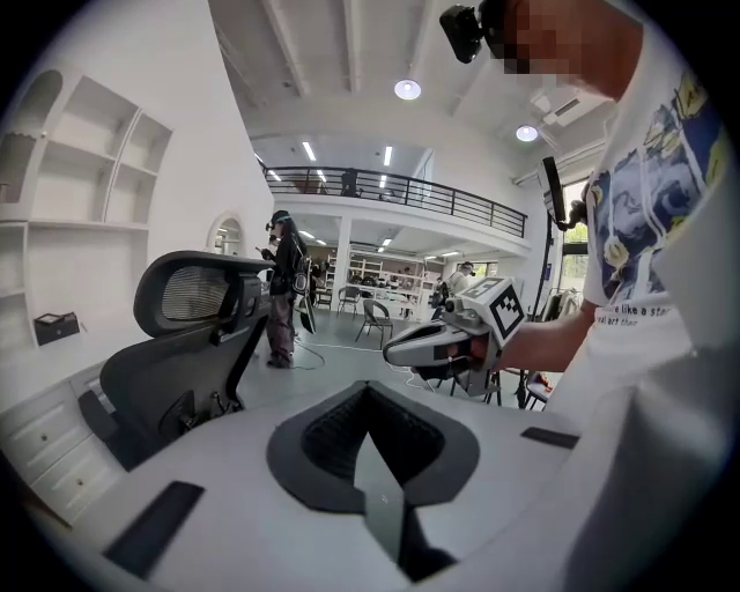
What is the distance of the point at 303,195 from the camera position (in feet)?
12.656

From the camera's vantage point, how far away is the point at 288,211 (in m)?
3.960

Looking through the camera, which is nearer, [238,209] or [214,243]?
[214,243]

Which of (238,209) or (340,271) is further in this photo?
(340,271)

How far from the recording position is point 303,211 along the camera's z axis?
13.008ft

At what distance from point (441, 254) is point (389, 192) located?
118.03 inches

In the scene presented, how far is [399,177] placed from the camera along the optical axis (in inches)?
162.06

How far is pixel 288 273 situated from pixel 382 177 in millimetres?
4189

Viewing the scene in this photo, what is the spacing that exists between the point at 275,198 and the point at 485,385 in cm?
517.4

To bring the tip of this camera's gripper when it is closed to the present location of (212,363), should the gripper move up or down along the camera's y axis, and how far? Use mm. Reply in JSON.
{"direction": "down", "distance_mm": 140}

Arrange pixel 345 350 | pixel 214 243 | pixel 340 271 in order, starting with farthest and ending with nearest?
pixel 340 271 → pixel 345 350 → pixel 214 243

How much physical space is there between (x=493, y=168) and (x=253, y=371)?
741.6 centimetres

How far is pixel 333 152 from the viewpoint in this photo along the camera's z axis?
5.075 metres

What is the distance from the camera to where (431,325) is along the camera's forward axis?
9.85 inches

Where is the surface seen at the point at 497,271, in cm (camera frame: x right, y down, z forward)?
(452.7, -81.5, 524.7)

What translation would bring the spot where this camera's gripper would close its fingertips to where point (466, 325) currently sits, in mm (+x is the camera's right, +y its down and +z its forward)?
(119, -13, 96)

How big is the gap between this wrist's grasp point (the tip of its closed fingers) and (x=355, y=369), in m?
1.979

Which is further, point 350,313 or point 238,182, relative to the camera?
point 350,313

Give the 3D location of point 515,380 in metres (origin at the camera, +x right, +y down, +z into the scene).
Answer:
(1.999, 1.181, 1.809)

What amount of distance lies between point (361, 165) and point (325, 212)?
3493mm

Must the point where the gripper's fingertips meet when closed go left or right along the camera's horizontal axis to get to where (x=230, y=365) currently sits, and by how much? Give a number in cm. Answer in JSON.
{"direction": "left", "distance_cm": 49.3}

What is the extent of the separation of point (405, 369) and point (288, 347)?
1.382 metres

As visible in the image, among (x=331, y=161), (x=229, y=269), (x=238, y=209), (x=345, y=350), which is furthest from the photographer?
(x=331, y=161)

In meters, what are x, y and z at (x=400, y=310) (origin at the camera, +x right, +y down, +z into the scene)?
(0.894, 0.442, 4.725)

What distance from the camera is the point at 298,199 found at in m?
3.873

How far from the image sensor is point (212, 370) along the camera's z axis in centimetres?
38.3

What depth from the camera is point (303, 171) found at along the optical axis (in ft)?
13.855
